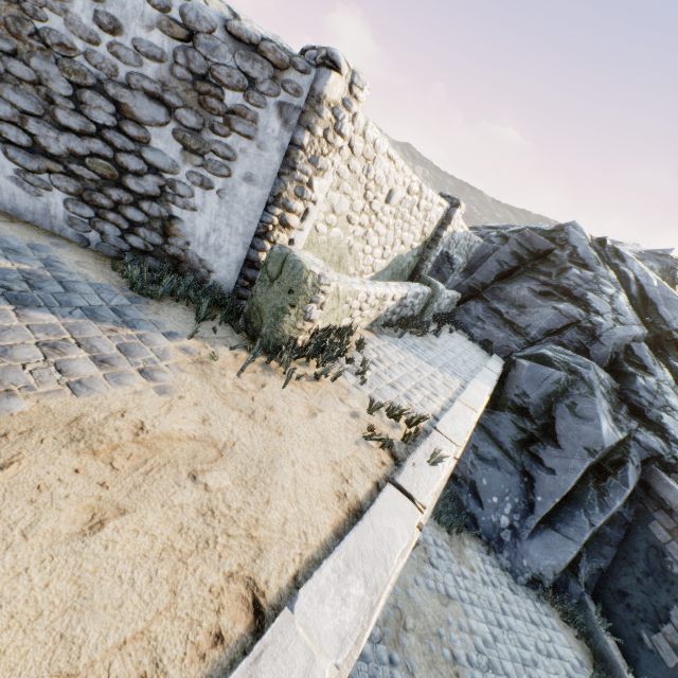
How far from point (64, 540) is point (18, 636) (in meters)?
0.38

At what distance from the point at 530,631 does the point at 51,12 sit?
11.5 m

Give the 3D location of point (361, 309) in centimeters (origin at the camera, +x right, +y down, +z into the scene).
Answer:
(40, -51, 595)

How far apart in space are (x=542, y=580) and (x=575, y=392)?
14.0 feet

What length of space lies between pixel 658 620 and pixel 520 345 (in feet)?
19.9

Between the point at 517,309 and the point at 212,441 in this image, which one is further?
the point at 517,309

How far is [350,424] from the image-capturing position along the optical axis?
11.9 feet

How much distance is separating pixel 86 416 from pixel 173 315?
1.80m

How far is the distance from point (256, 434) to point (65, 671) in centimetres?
167

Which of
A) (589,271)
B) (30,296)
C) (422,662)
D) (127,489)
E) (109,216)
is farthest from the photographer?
(589,271)

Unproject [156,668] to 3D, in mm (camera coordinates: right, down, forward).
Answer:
(-769, 1389, 1427)

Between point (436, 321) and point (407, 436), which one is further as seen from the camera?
point (436, 321)

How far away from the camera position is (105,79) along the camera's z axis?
12.0 feet

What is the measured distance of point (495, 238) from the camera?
13852 millimetres

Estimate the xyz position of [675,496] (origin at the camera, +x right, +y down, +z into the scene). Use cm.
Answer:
(713, 333, 718)

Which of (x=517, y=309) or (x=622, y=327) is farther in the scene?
(x=517, y=309)

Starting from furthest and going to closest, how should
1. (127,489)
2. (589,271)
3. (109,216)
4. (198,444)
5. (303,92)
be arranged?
(589,271) → (109,216) → (303,92) → (198,444) → (127,489)

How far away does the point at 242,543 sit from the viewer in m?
2.03

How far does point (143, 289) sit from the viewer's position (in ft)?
12.7

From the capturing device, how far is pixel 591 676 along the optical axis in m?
6.16

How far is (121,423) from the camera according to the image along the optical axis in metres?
2.36

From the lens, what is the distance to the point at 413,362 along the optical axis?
633 centimetres

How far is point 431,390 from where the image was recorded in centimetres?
556
